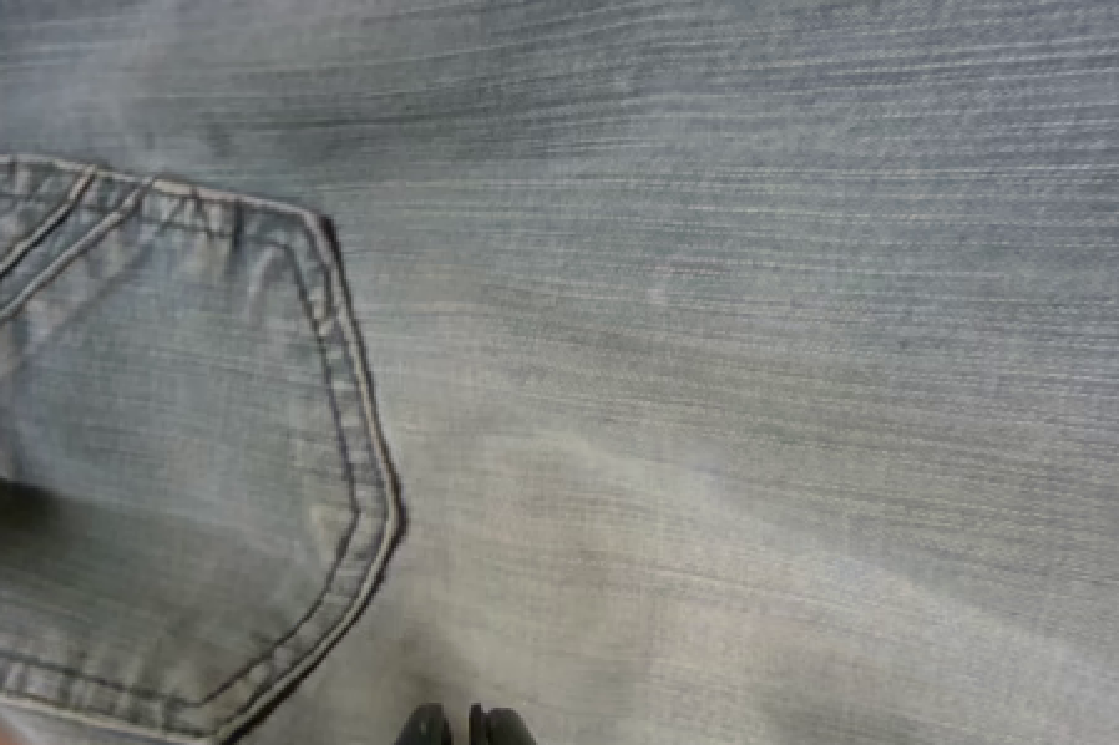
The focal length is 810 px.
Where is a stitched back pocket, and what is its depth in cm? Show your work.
Position in the image: (138, 474)
Opposite edges: (92, 722), (209, 189)
Apparent size = √((209 - 92)² + (722 - 189)²) = 546 px
True size ≈ 10.9 cm
Depth = focal length × true size / apparent size = 810 × 10.9 / 546 = 16.2 cm
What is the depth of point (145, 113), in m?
0.163
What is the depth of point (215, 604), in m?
0.164
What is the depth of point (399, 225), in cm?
14.4
